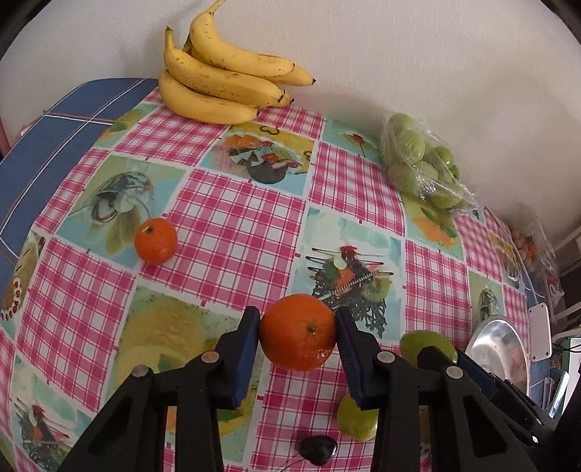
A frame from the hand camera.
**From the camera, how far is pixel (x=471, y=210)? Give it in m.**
0.285

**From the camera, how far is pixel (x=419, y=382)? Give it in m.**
0.062

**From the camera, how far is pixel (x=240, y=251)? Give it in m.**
0.198

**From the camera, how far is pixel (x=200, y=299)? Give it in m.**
0.168

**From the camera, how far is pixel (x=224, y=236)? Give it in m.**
0.201

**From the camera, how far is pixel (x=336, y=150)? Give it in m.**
0.312

